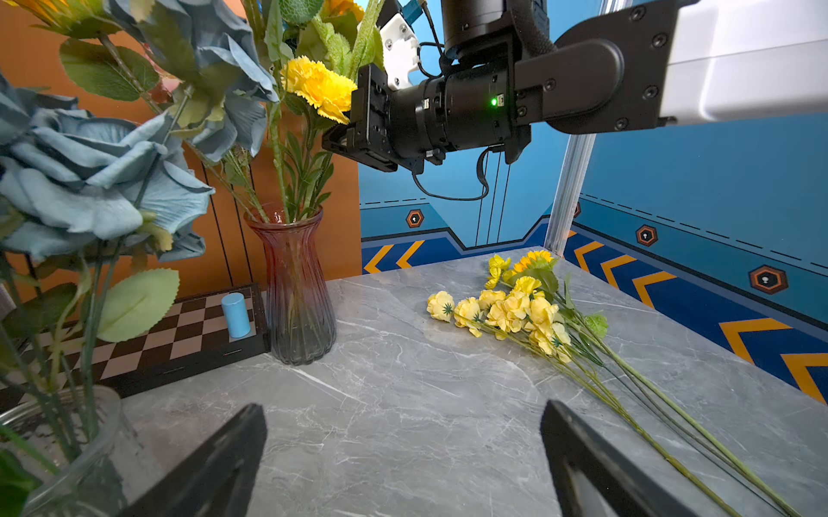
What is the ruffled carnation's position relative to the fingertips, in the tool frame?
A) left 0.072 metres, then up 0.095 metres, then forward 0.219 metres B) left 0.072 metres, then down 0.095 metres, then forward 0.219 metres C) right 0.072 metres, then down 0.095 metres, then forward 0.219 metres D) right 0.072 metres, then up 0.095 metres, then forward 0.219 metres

A

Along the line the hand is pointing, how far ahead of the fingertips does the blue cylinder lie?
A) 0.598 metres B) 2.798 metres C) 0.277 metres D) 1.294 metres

C

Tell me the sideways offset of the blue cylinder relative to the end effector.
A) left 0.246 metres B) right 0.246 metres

A

